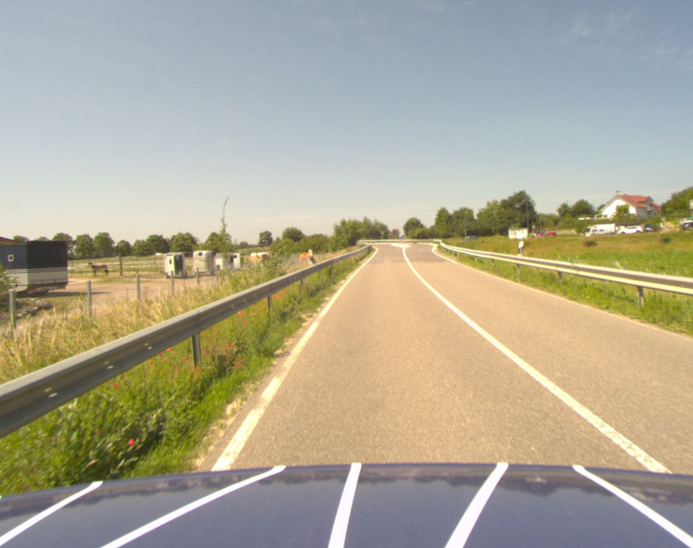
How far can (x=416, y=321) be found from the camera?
896cm

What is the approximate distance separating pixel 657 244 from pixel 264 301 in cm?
7346

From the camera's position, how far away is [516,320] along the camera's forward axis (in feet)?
28.8

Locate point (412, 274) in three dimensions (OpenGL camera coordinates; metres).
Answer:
(3.05, -0.02, -19.67)

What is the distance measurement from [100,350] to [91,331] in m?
1.71

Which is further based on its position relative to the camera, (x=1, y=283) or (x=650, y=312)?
(x=1, y=283)

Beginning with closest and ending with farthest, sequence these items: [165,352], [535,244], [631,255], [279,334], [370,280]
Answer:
[165,352] → [279,334] → [370,280] → [631,255] → [535,244]

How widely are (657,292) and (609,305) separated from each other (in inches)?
58.2

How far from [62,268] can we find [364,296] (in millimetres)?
25884

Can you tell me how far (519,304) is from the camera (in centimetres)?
1061

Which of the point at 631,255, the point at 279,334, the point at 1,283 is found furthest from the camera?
the point at 631,255

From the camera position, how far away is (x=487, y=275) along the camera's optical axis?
59.7ft

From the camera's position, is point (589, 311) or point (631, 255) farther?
point (631, 255)

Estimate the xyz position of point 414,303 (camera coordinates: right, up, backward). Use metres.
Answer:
(1.81, -0.76, -11.27)

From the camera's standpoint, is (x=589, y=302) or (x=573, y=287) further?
(x=573, y=287)

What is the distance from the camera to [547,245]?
7182 cm

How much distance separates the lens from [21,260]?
27.9 meters

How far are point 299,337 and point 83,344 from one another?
4066 mm

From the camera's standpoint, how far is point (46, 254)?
94.2ft

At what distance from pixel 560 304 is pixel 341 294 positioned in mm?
6299

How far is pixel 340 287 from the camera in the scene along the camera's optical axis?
15.9 meters

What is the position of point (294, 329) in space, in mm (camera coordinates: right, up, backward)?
(-971, -1037, -8282)

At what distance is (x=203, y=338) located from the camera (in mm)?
5648
